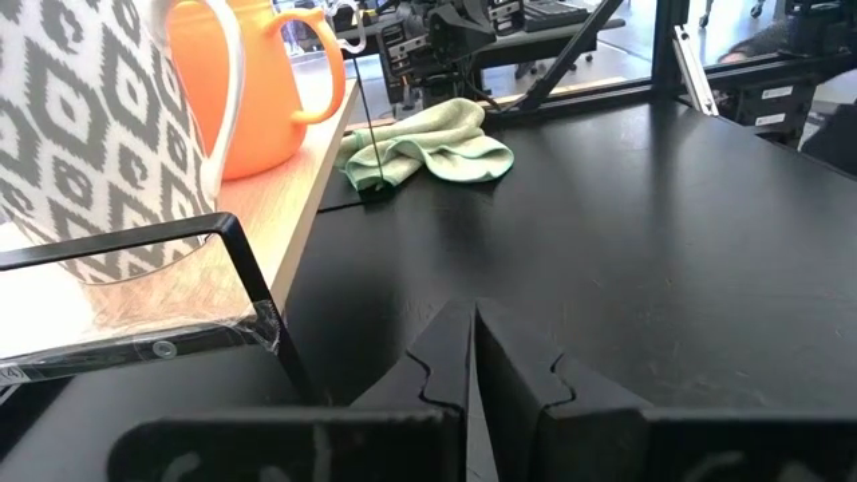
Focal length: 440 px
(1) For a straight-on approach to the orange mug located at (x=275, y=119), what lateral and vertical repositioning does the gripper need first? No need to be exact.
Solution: Left 97 mm, up 39 mm
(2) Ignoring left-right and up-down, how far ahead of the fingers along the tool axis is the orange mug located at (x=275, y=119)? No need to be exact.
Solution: About 151 mm
